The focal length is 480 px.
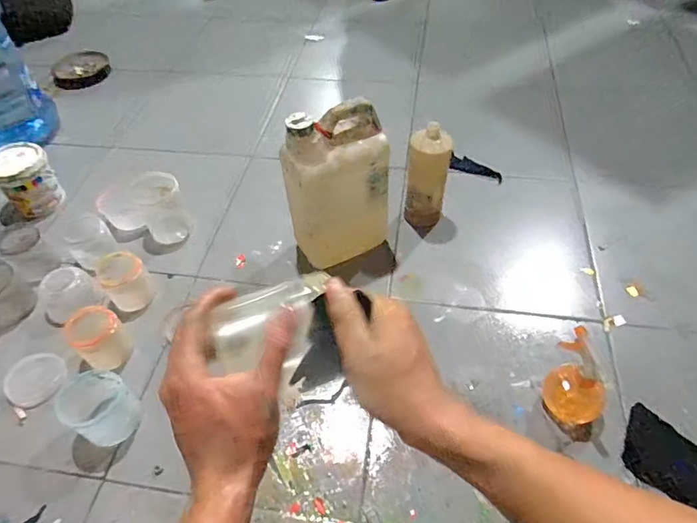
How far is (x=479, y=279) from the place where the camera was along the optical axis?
3.473 ft

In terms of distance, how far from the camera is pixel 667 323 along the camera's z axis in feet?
3.117

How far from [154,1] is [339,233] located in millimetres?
1246

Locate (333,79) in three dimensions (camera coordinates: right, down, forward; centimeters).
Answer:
(-4.8, -58.9, 154.2)

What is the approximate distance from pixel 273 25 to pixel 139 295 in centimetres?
125.2

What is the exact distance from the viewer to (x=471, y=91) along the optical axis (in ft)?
4.307

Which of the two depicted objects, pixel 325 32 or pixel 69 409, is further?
pixel 325 32

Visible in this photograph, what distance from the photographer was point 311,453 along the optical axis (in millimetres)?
747

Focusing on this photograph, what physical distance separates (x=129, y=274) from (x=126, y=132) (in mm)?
855

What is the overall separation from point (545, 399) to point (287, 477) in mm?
422

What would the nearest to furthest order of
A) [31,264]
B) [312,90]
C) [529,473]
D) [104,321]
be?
[529,473], [104,321], [31,264], [312,90]

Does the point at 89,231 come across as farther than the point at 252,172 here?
No

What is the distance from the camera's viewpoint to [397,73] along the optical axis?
4.789 feet

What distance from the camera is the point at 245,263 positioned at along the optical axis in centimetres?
100.1

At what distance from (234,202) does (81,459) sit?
0.610 metres

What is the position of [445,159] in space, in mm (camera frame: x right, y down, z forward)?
(187, -199, 923)

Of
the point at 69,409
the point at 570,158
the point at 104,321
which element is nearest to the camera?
the point at 69,409

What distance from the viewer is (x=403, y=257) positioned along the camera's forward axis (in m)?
1.001

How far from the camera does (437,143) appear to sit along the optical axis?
2.989 feet

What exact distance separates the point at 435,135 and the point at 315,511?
0.676m

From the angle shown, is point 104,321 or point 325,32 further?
point 325,32

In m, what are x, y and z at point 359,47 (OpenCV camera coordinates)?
(0.035, -0.695, 1.543)

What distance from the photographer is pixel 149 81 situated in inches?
64.23
